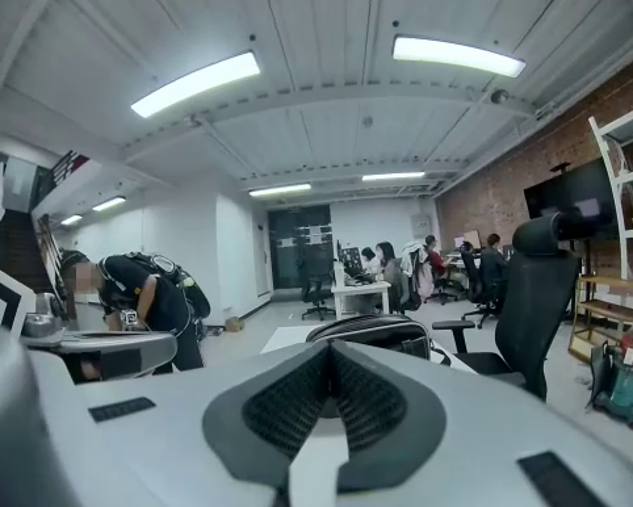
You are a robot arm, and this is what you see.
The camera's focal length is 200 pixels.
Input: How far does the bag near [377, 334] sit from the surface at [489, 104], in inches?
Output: ~112.1 inches
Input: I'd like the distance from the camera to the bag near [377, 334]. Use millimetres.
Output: ~341 millimetres
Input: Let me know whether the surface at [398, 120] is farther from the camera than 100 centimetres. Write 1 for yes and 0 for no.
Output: 1
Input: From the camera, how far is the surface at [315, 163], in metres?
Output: ~3.505 metres
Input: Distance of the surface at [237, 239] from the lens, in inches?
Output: ~149.9 inches
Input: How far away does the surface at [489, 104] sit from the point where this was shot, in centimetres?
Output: ~144.1 centimetres
